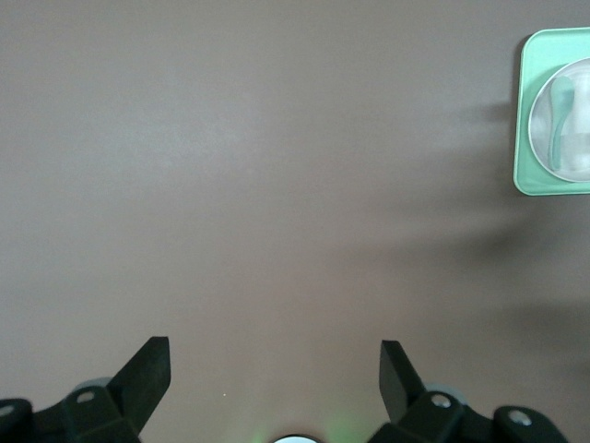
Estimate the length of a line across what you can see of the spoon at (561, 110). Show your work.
Physical size: about 14.8 cm
Endpoints: (560, 168), (562, 77)
Apparent size = sqrt((562 - 560)^2 + (168 - 77)^2) = 91 px
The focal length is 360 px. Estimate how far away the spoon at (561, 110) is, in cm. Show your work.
Distance = focal length * physical size / apparent size = 360 * 14.8 / 91 = 58.5 cm
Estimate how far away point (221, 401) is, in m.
0.691
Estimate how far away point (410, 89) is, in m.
0.598
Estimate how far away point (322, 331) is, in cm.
66.5
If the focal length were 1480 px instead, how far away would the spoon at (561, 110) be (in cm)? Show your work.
Distance = focal length * physical size / apparent size = 1480 * 14.8 / 91 = 240.7 cm
